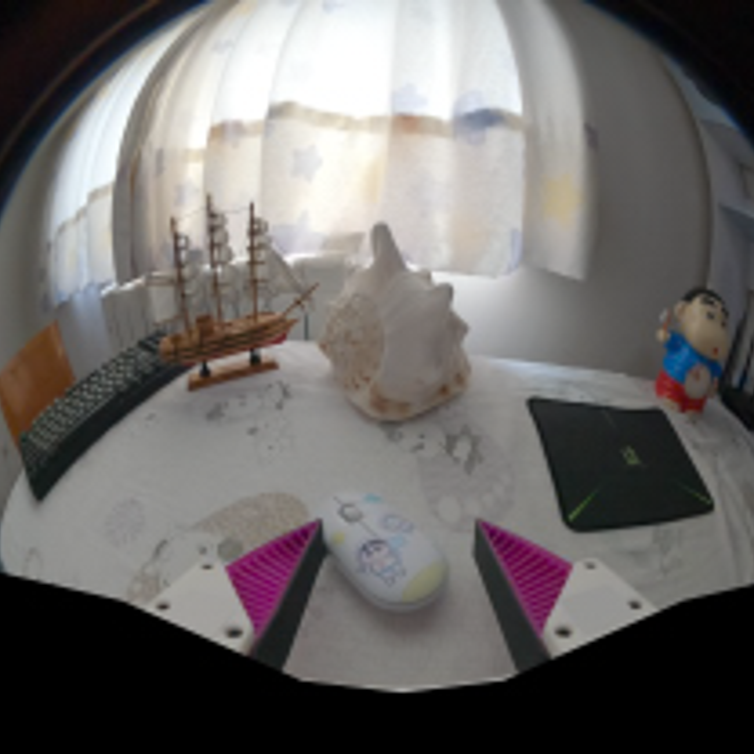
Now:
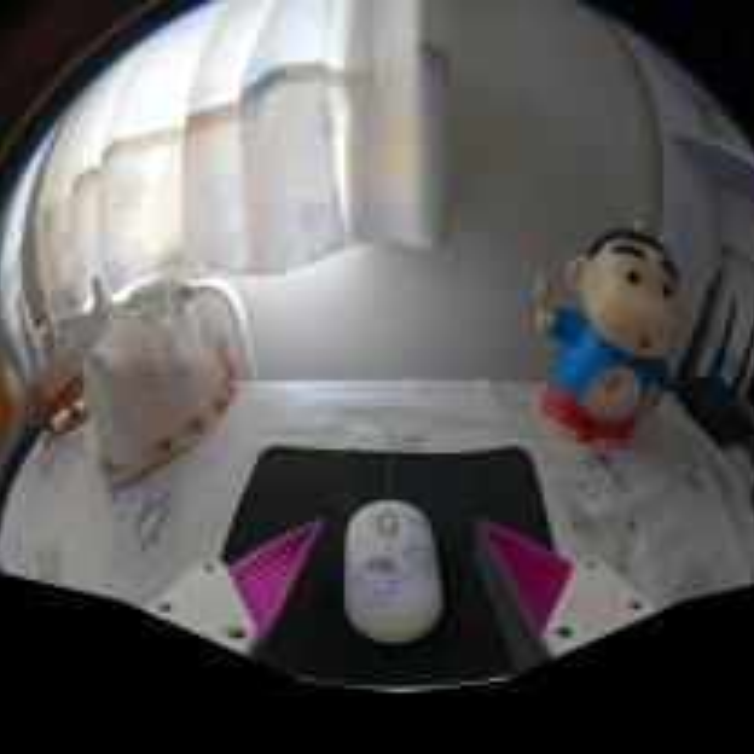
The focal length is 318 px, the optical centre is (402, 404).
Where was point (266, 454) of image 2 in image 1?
[531, 402]
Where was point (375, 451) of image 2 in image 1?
[593, 404]
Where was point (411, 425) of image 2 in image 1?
[602, 393]
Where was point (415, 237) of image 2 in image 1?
[571, 270]
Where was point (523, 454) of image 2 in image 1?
[661, 414]
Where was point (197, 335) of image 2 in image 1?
hidden
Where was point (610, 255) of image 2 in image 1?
[699, 302]
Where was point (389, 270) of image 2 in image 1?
[537, 290]
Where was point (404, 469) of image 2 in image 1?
[613, 414]
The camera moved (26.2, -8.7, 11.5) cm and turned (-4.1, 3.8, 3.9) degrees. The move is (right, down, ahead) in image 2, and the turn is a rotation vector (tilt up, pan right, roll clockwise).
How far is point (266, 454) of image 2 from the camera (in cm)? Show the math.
Match in image 1: (531, 402)
Lens distortion: too large to triangulate
Depth by eye ≈ 27.1 cm
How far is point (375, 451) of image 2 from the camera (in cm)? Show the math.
Match in image 1: (593, 404)
Lens distortion: too large to triangulate
Depth by eye ≈ 28.4 cm
